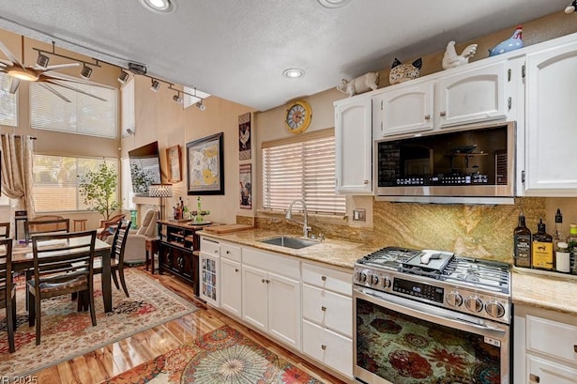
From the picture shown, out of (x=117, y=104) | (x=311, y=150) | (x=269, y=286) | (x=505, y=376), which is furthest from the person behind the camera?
(x=117, y=104)

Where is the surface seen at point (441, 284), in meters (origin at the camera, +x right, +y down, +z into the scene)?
(0.84, 0.51, 1.50)

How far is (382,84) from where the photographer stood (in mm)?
2376

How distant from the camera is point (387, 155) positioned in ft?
6.74

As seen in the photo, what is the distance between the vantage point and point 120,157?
7.76m

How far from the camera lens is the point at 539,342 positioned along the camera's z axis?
4.19ft

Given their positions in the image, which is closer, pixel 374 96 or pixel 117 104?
pixel 374 96

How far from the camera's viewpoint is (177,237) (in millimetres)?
4087

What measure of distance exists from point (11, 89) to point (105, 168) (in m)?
4.04

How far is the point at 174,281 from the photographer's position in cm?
420

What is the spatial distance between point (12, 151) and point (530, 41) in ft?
28.1

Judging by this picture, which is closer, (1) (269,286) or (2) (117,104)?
(1) (269,286)

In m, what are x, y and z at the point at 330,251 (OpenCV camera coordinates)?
(0.35, 0.50, 2.26)

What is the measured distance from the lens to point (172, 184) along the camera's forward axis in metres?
5.34

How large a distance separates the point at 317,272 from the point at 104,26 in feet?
7.24

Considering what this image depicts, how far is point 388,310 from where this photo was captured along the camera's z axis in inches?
66.9

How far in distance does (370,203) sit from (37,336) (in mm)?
3271

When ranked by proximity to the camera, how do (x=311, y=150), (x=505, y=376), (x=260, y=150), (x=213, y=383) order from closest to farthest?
(x=505, y=376), (x=213, y=383), (x=311, y=150), (x=260, y=150)

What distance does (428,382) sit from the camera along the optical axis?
1569 mm

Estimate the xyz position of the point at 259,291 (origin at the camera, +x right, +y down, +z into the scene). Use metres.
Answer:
(-0.27, 0.93, 2.51)

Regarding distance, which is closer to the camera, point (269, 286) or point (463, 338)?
point (463, 338)

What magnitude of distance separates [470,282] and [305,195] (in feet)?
6.06

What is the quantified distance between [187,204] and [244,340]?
314 centimetres
